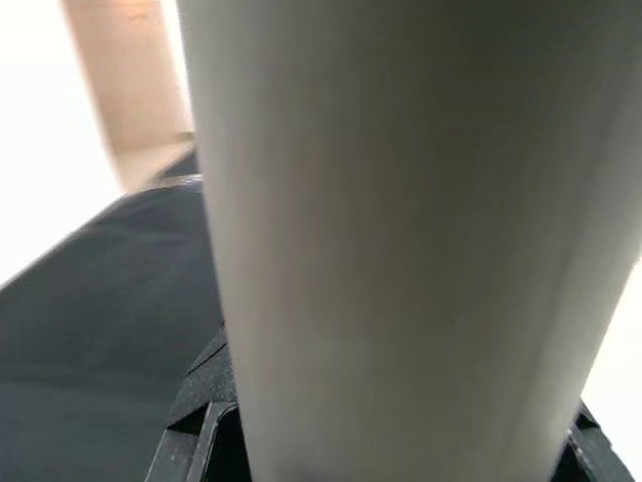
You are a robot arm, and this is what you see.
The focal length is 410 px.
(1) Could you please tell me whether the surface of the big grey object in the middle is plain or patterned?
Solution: Plain, with no pattern
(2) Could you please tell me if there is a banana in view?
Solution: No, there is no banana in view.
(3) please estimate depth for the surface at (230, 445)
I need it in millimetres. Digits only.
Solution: 61
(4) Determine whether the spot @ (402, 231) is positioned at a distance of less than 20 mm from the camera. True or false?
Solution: False
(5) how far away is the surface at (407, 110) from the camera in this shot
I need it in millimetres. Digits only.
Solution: 38
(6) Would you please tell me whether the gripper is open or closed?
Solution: The gripper is open, with its fingers spread apart.
